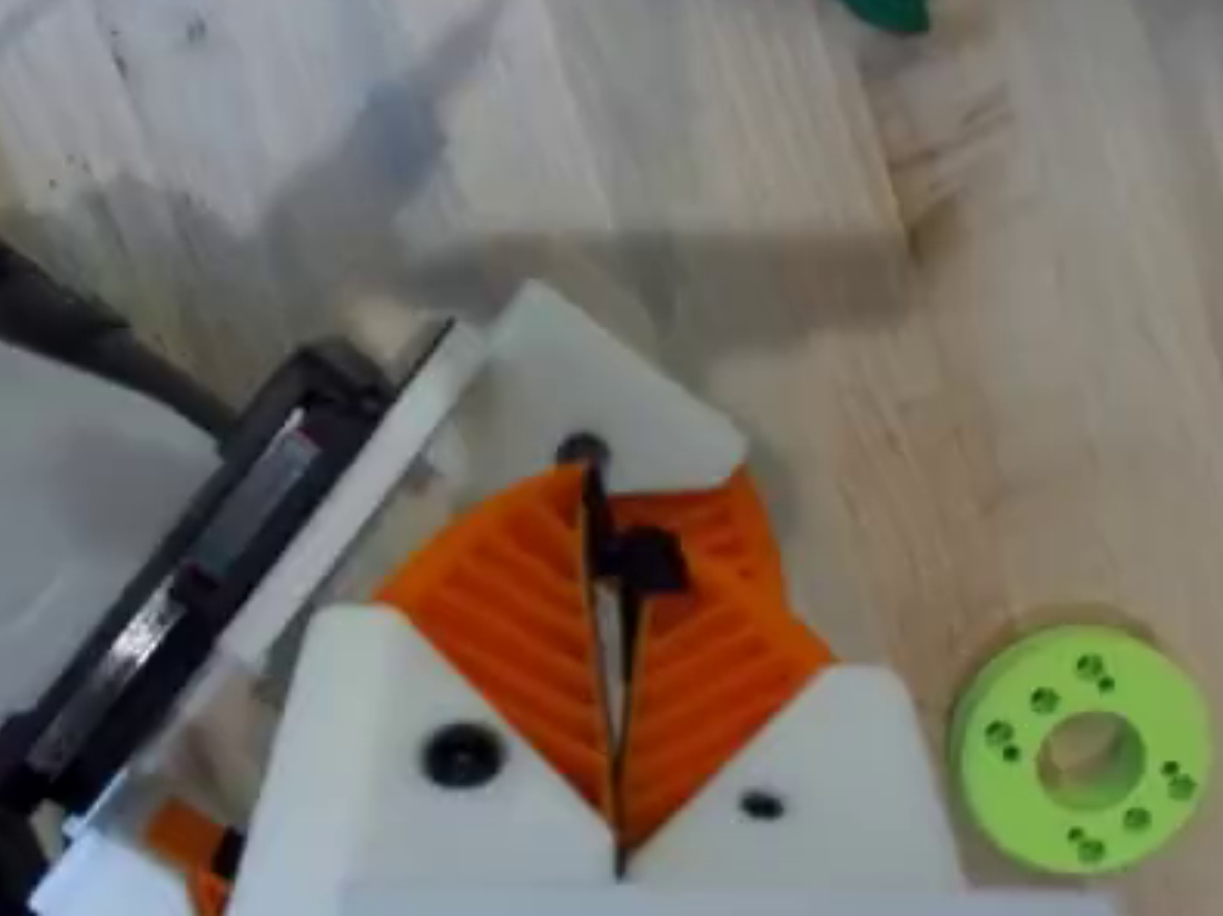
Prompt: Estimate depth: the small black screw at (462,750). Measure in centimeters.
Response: 12.8 centimeters

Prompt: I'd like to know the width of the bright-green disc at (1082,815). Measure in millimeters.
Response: 86 millimeters

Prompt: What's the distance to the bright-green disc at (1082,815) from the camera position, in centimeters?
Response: 39.4 centimeters

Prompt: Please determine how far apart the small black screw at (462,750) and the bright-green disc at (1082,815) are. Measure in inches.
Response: 13.2 inches

